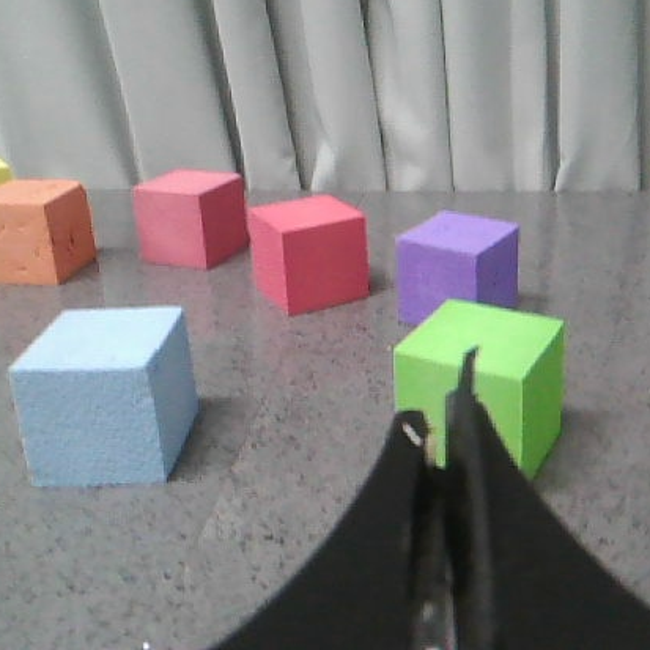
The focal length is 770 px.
the resting block seen at (106, 398) - width = 8.2 centimeters
